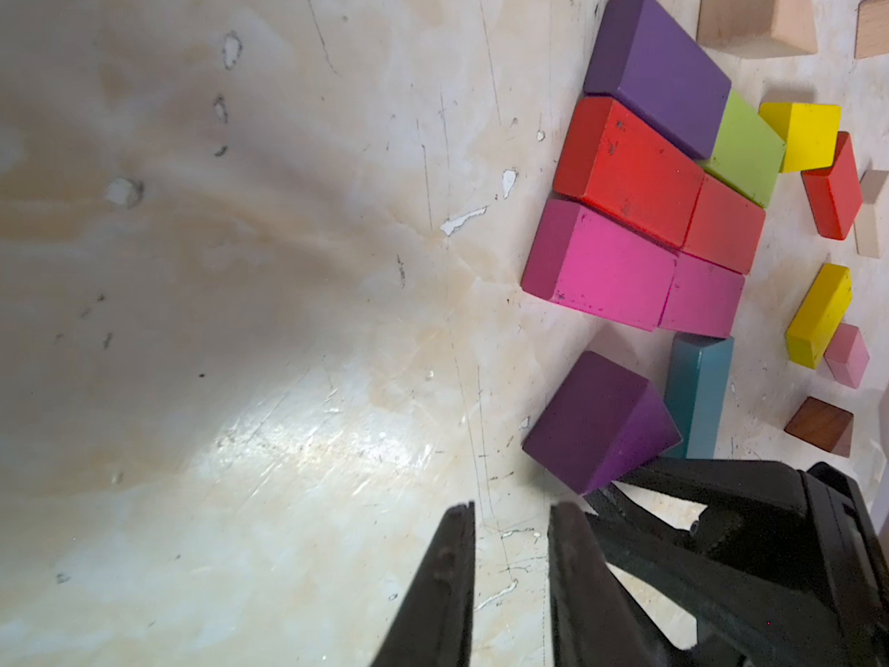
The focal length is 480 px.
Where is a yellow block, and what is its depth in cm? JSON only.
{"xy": [810, 331], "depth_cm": 30.1}
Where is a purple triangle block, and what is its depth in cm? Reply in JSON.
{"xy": [604, 427], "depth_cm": 16.0}
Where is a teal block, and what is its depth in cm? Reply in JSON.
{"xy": [700, 358], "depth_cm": 21.2}
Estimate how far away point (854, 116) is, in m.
0.307
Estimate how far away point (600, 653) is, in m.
0.061
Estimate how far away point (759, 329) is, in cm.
28.1
